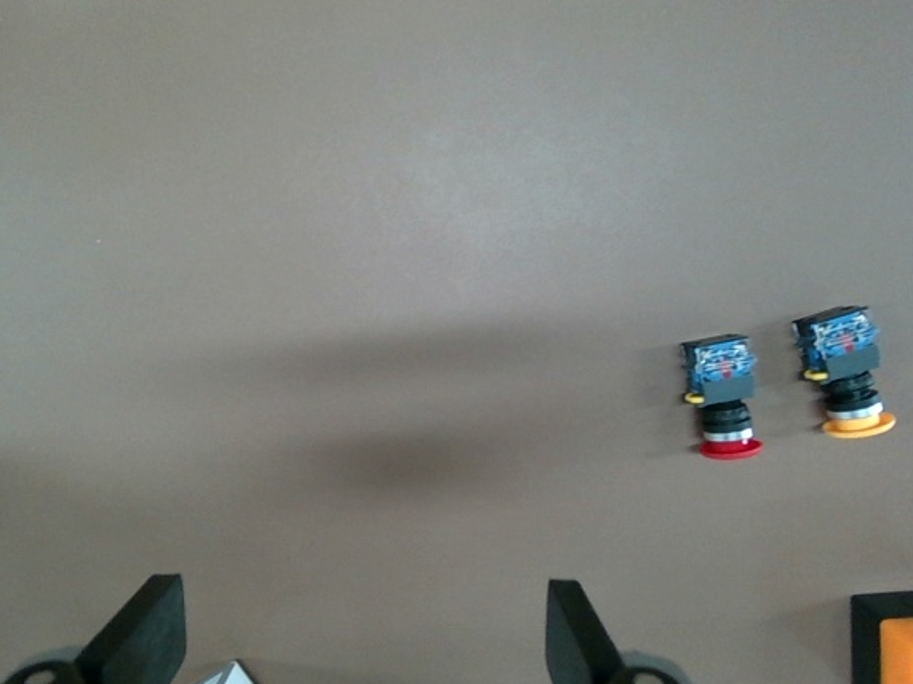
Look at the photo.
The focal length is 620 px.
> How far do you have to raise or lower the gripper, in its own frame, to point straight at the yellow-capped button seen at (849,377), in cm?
Move 2.8 cm up.
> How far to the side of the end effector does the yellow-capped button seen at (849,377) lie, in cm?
29.2 cm right or so.
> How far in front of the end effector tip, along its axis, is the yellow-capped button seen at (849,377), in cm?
About 22.8 cm along the axis.
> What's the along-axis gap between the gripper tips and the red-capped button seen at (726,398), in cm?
Something like 23.1 cm.
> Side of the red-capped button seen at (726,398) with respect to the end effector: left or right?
Right for the red-capped button seen at (726,398).
